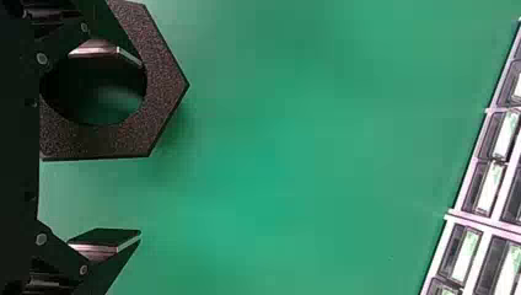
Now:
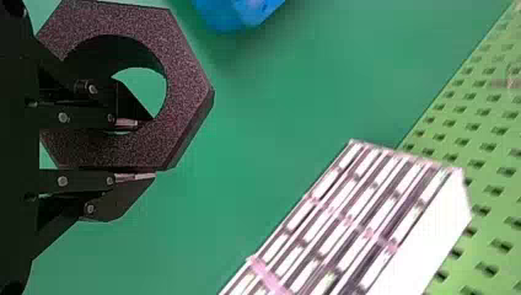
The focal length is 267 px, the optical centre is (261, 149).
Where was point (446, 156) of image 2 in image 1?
out of view
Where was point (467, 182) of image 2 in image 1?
out of view
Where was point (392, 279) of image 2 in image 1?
out of view
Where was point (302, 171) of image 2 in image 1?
[478, 76]
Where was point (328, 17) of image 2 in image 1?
out of view
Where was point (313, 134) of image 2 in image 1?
[481, 17]
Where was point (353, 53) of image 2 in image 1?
out of view
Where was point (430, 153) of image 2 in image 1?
out of view
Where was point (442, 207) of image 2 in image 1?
out of view
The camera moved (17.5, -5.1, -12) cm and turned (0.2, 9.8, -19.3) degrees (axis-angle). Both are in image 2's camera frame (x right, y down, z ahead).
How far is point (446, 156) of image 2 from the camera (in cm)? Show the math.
Same point in image 1: out of view, so can't triangulate
Estimated depth ≈ 60.0 cm
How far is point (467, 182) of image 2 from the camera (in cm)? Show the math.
Same point in image 1: out of view, so can't triangulate
Estimated depth ≈ 54.4 cm
